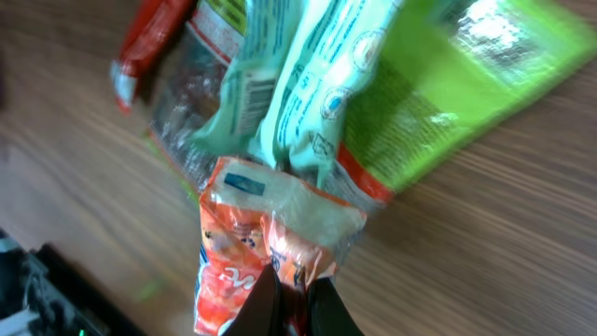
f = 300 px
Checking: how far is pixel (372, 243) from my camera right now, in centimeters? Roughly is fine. I'd say 15 centimeters.
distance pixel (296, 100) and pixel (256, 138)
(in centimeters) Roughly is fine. About 4 centimeters, straight-line.
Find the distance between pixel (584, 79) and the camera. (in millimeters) Roughly 99 millimeters from the viewpoint.
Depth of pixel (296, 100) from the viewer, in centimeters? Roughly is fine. About 10 centimeters from the camera.
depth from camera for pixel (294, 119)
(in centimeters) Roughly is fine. About 11 centimeters.
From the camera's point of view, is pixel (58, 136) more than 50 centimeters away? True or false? False
